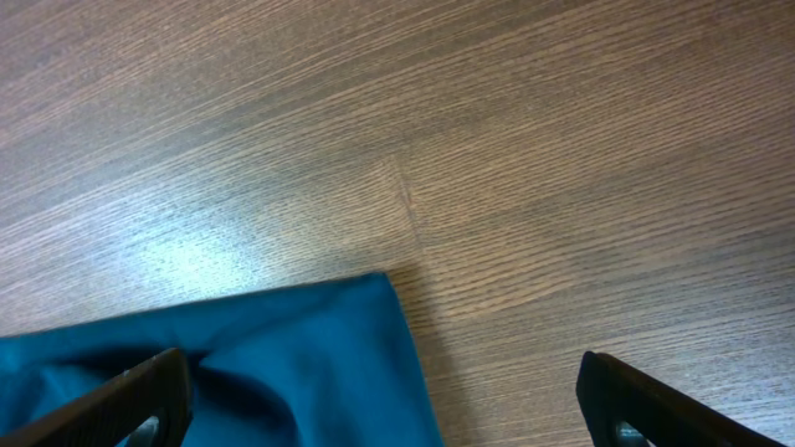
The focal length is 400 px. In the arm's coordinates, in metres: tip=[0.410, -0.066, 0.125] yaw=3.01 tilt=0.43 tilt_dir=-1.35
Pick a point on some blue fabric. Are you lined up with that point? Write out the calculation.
Blue fabric: at (302, 355)
Where the gripper would land: (432, 277)
Gap right in the picture ≈ -0.075 m
Gap up in the picture ≈ -0.048 m
Picture right, in the arm's axes = (cos(yaw), sin(yaw)) = (cos(3.01), sin(3.01)) = (-0.991, 0.131)
Picture up, in the arm's axes = (-sin(yaw), cos(yaw)) = (-0.131, -0.991)
Move = gap right × picture right + gap up × picture up = -0.075 × (-0.991, 0.131) + (-0.048) × (-0.131, -0.991) = (0.081, 0.038) m
New position = tip + move = (0.410, -0.066) + (0.081, 0.038) = (0.491, -0.028) m
Length of the move = √(0.081² + 0.038²) = 0.089 m
Lined up (within 0.02 m)? 0.089 ≥ 0.02, so no
